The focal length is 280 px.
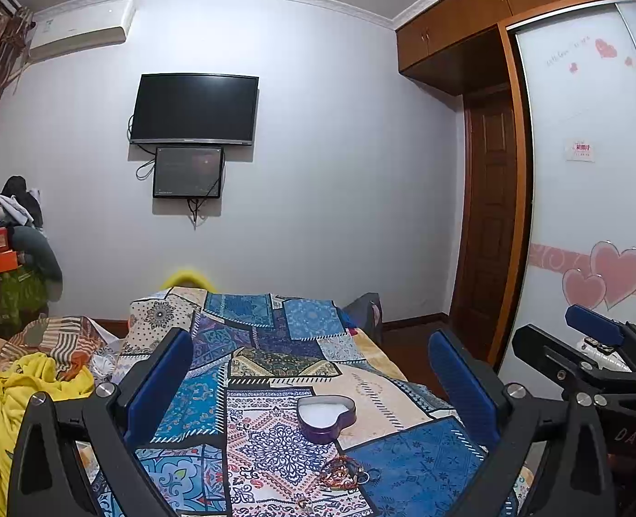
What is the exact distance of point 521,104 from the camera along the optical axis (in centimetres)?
91.1

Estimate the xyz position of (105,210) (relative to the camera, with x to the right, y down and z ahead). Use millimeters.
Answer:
(-1228, -267, 1271)

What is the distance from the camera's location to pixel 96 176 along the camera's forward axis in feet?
3.969

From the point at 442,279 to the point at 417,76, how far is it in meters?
1.697

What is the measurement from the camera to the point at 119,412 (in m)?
0.060

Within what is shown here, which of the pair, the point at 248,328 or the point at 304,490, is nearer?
the point at 304,490

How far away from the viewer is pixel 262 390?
0.498m

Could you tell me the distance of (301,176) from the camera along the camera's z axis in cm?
166.5

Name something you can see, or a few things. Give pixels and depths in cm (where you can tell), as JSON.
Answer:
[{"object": "purple heart-shaped box", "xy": [325, 416], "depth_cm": 40.4}, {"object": "patchwork bedspread", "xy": [410, 463], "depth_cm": 29.9}, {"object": "TV", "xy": [193, 109], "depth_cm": 129.2}, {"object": "wardrobe doors", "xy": [584, 184]}, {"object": "cluttered stand", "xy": [7, 270]}]

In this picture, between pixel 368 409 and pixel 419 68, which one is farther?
pixel 419 68

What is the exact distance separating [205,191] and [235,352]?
3.524ft

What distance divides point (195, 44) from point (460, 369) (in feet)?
6.440

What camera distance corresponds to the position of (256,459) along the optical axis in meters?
0.313

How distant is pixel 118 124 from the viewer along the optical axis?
1197 millimetres

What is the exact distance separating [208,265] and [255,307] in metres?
0.679

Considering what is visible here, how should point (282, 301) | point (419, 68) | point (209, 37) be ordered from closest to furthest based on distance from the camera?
point (282, 301)
point (209, 37)
point (419, 68)

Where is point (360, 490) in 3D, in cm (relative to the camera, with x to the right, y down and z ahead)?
(5.5, 29.3, 26.3)

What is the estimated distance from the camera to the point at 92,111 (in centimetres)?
110.2
